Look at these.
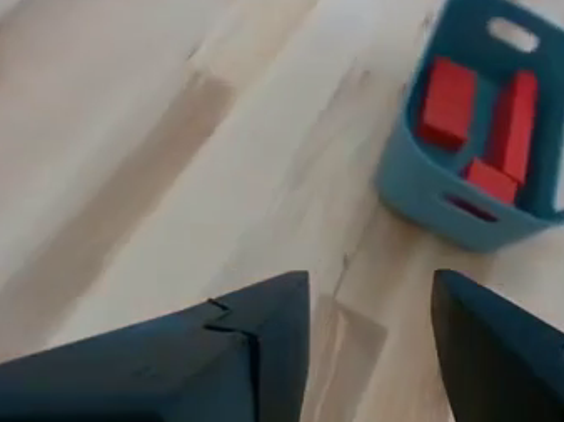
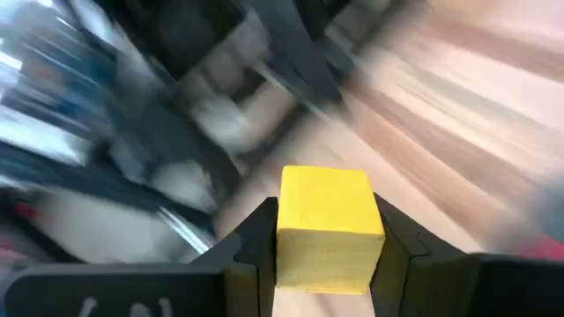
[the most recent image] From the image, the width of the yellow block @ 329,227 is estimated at 29 millimetres.
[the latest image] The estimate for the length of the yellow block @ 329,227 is 41 millimetres.
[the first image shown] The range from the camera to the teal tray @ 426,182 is 268 millimetres.
